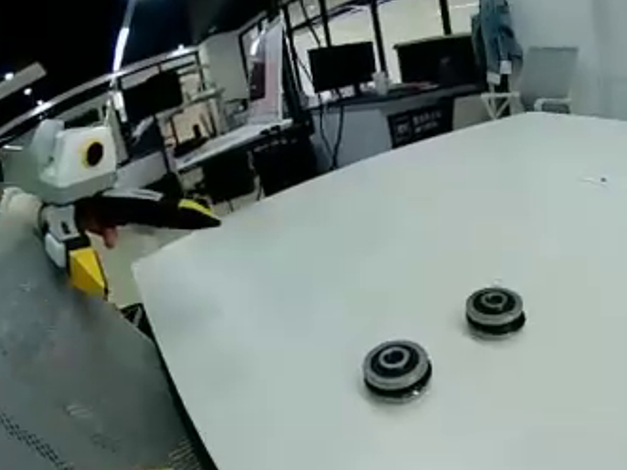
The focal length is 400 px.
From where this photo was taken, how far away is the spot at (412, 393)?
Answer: About 22.4 centimetres.
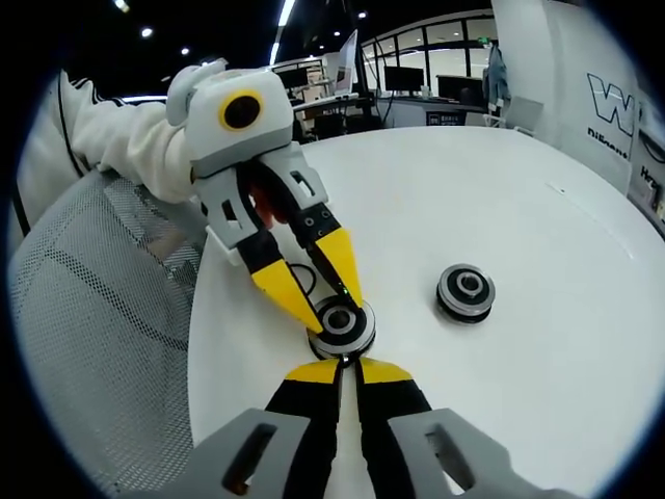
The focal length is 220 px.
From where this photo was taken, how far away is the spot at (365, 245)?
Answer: About 19.7 centimetres.
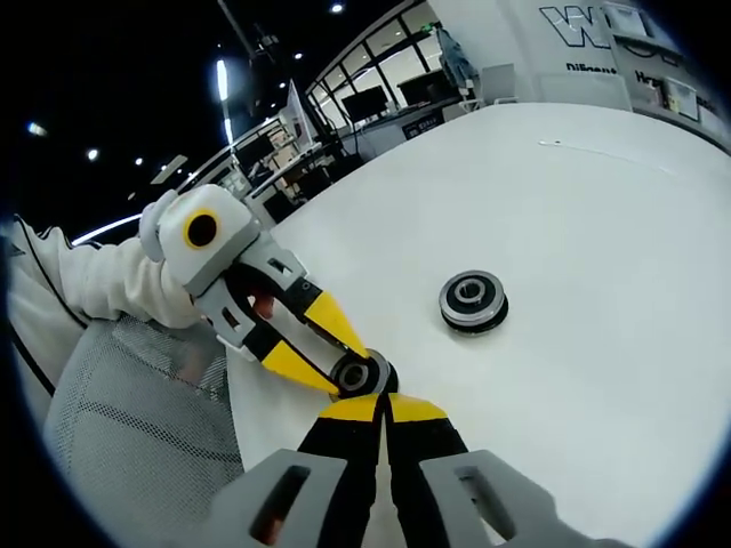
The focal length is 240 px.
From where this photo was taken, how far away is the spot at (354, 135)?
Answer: About 220.7 centimetres.
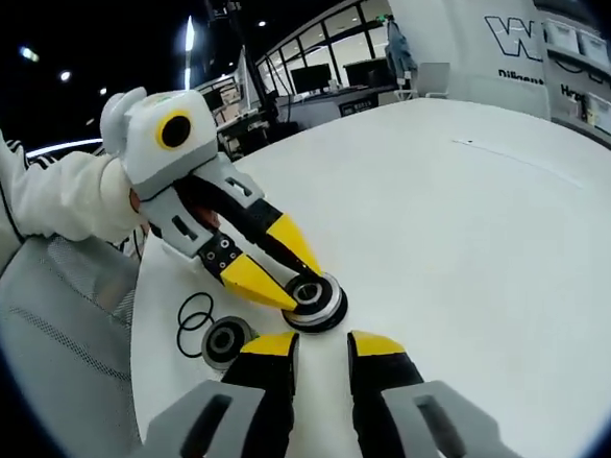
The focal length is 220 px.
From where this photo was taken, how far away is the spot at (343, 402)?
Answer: About 9.0 centimetres.
